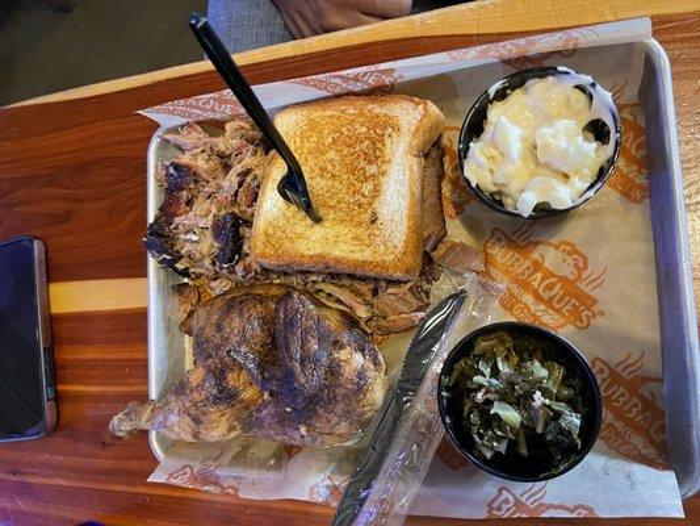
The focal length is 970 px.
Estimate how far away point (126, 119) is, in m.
0.687
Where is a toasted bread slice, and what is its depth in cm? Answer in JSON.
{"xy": [350, 187], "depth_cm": 60.0}
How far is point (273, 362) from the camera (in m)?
0.571
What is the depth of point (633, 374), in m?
0.570
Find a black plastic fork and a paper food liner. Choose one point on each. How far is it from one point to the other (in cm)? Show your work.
Black plastic fork: at (255, 111), depth ≈ 49.5 cm
Paper food liner: at (539, 283), depth ≈ 59.2 cm
Offset in the image plane ≈ 18.7 cm
Depth offset = 59.2 - 49.5 = 9.7 cm
Straight-line distance = sqrt(offset in the image plane^2 + depth offset^2) = sqrt(18.7^2 + 9.7^2) = 21.1 cm
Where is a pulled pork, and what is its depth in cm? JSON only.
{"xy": [226, 232], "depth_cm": 61.2}
